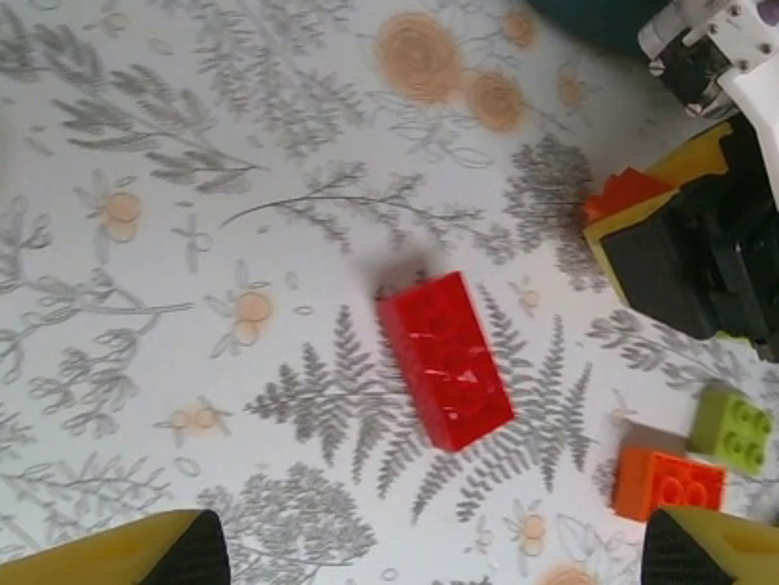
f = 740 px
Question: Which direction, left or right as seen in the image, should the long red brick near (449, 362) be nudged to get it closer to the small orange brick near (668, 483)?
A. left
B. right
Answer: B. right

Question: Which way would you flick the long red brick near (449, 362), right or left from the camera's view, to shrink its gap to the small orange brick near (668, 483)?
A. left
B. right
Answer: B. right

